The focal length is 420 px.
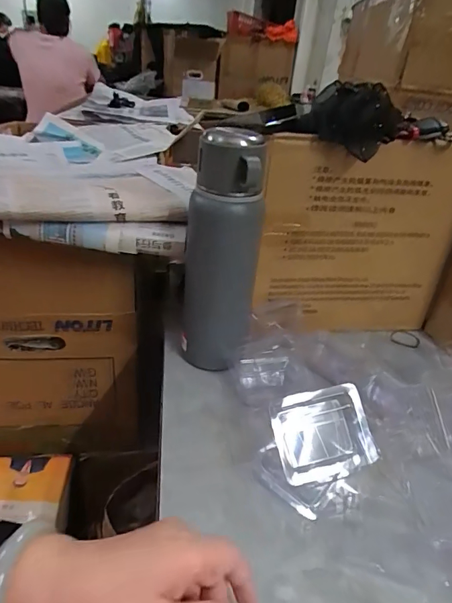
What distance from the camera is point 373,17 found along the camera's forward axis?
0.846 metres

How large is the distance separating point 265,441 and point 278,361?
0.116 metres

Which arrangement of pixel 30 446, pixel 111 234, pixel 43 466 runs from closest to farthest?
pixel 111 234 → pixel 43 466 → pixel 30 446

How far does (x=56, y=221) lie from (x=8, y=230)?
0.057 metres

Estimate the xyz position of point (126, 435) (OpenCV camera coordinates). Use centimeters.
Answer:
(-18.6, 25.0, 78.2)

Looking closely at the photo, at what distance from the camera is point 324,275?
0.578 m

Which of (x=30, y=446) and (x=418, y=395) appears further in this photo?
(x=30, y=446)

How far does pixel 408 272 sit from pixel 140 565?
502 mm

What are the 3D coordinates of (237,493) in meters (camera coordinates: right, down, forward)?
(0.011, 0.177, 0.386)

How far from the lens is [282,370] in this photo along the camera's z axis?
51.6cm

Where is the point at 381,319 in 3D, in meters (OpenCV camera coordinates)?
(0.232, 0.027, 0.625)

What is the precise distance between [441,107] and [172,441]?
0.660 metres

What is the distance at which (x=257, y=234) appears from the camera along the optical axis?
461 mm

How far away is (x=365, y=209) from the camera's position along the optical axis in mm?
531

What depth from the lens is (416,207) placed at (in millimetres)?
540

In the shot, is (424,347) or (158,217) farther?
(424,347)

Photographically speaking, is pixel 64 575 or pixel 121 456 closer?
pixel 64 575

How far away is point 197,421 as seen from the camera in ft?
1.520

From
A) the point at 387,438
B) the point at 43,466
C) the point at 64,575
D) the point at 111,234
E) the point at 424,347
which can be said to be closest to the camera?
the point at 64,575

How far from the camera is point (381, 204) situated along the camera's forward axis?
529 millimetres

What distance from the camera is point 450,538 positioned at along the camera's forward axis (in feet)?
1.210

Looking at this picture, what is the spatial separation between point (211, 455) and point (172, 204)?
29.8 centimetres

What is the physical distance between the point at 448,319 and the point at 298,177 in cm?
31.2
